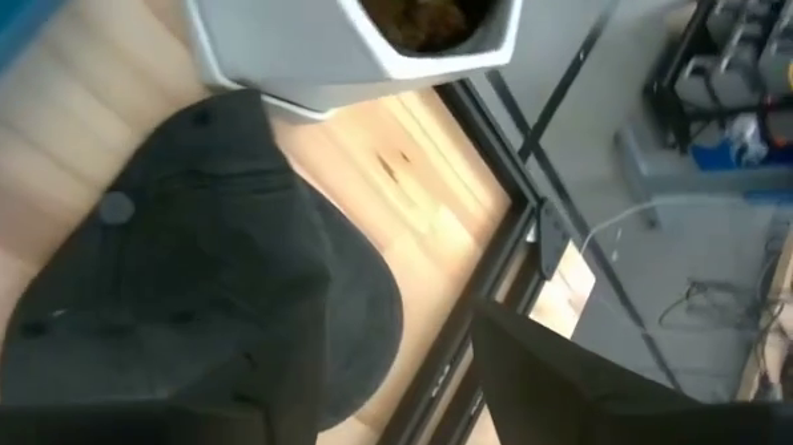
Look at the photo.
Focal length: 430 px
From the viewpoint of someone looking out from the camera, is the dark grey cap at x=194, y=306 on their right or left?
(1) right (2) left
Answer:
2
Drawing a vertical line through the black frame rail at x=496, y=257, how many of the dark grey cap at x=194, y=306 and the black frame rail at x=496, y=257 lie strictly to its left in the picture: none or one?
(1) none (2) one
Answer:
2
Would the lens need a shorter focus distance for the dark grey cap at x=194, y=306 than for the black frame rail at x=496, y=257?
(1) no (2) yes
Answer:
2
